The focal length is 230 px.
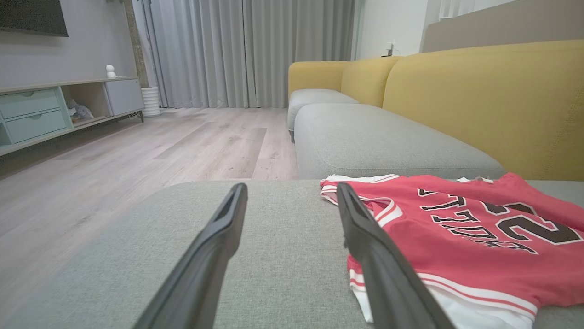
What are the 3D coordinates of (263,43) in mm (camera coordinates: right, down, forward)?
(-417, -1760, 3332)

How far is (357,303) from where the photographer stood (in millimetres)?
195

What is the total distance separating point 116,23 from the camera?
8.395ft

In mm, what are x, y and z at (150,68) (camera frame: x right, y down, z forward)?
(-2061, -1402, 3281)

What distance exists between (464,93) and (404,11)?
4.795 feet

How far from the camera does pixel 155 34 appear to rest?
10.476 ft

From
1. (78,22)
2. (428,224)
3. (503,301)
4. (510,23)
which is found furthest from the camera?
(78,22)

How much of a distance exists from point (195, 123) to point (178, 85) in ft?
4.369

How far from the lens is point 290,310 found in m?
0.191

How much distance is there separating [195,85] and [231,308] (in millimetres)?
3837

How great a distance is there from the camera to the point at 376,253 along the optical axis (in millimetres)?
69

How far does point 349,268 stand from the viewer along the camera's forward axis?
226 millimetres

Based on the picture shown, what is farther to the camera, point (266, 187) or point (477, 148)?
point (477, 148)

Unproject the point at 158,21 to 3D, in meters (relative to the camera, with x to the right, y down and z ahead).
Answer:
(-1.859, -2.000, 3.140)

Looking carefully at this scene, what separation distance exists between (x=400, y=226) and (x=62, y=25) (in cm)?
290.7

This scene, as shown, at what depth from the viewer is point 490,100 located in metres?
0.740

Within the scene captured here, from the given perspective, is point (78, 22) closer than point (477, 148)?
No

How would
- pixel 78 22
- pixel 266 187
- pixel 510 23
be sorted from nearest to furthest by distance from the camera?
pixel 266 187
pixel 510 23
pixel 78 22

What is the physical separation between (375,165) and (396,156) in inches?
2.99

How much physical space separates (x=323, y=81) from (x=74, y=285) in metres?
2.861

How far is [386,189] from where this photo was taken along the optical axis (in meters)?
0.361

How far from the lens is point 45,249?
0.758 metres

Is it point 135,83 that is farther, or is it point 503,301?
point 135,83
